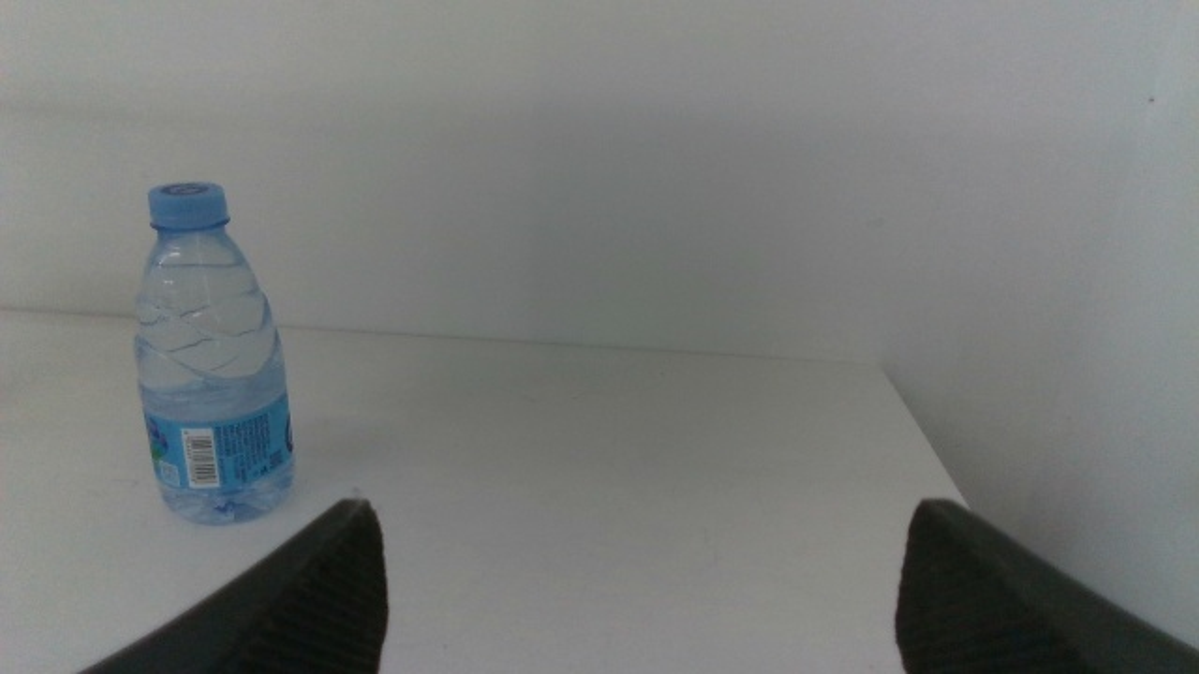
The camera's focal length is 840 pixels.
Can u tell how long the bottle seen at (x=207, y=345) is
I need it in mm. approx. 165 mm
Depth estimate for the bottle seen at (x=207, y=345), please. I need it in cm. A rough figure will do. approx. 39 cm
